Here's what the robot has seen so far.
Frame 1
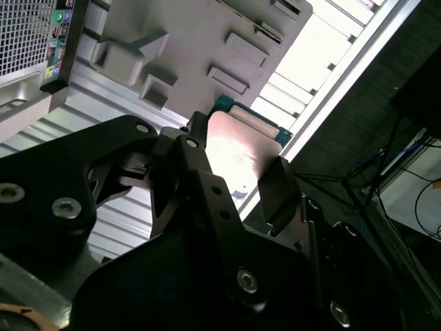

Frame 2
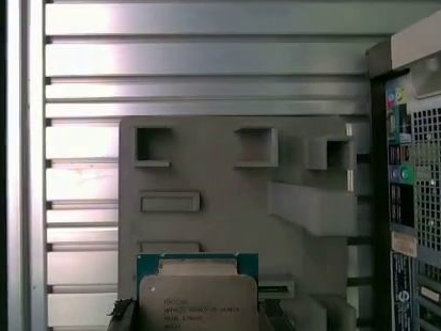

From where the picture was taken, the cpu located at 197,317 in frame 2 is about 15.3 centimetres away.
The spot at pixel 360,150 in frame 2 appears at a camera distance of 43.1 centimetres.
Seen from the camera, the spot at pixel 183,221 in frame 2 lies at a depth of 40.0 centimetres.
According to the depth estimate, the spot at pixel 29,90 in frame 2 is 38.9 centimetres from the camera.
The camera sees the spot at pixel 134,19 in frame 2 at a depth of 39.9 centimetres.
